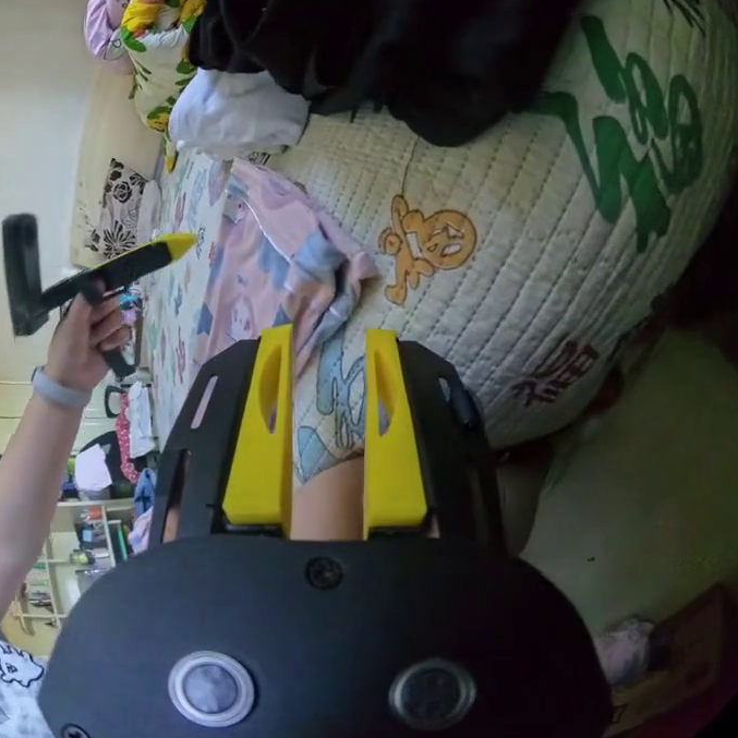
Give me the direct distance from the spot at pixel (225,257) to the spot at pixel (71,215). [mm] 2079
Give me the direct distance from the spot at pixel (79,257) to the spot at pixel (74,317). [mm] 2087
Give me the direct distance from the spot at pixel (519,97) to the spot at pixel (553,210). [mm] 48
